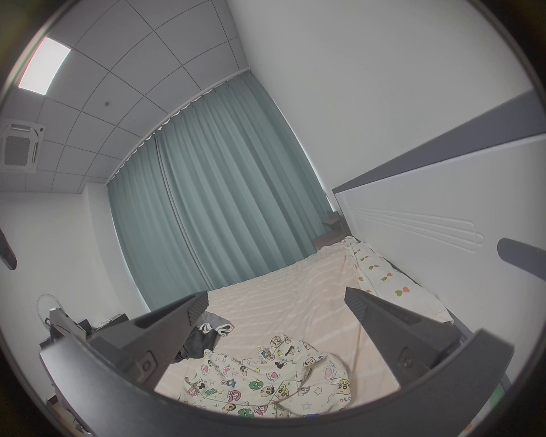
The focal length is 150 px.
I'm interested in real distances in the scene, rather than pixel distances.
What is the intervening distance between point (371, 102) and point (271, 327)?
2.995ft

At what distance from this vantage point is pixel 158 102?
1335 millimetres

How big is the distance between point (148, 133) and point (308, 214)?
8.988ft

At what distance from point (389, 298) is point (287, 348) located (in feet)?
1.262

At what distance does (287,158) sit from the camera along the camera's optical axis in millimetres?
1580

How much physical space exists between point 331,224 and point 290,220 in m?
0.453

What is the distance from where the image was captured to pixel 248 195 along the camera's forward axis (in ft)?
5.311

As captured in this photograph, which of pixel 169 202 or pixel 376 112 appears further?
pixel 169 202

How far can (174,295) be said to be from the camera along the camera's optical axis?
1.778 meters

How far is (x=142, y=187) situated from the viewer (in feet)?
5.708

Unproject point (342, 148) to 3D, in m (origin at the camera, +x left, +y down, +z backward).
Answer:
(-0.335, -0.333, -0.624)

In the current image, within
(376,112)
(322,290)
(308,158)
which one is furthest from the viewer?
(308,158)

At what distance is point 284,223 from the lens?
1.612m

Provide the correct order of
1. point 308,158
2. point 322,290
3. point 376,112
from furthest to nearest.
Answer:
point 308,158, point 322,290, point 376,112

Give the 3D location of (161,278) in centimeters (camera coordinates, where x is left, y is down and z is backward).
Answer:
(166.3, 90.3, -178.2)

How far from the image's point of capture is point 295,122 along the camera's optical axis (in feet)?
4.262

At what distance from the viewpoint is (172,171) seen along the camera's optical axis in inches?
66.59

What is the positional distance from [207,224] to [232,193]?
1.594 ft

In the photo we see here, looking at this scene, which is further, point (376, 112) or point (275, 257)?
point (275, 257)

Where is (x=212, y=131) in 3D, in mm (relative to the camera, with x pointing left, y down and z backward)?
(762, -1101, -1630)

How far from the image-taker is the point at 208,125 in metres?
1.635

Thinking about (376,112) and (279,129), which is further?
(279,129)

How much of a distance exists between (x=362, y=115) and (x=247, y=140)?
59.19 inches
